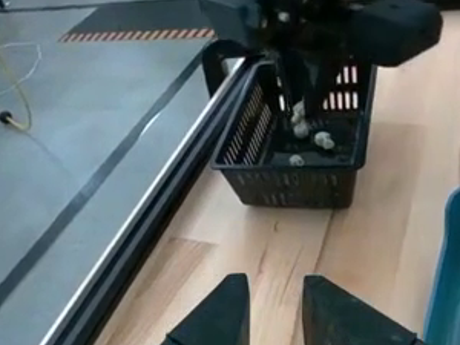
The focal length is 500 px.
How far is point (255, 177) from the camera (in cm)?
36.2
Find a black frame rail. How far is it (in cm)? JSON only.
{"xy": [137, 258], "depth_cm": 38.1}
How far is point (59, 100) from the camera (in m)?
2.529
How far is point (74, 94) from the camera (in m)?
2.552
